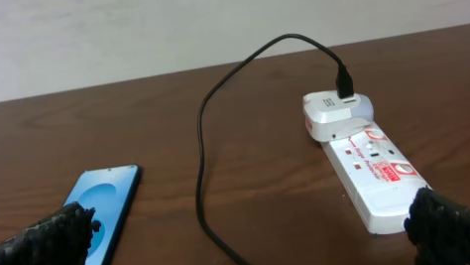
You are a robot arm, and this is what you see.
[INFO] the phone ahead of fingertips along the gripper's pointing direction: 20 cm.
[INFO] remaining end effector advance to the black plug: 25 cm.
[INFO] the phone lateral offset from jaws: 14 cm to the left.
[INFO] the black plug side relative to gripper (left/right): Right.
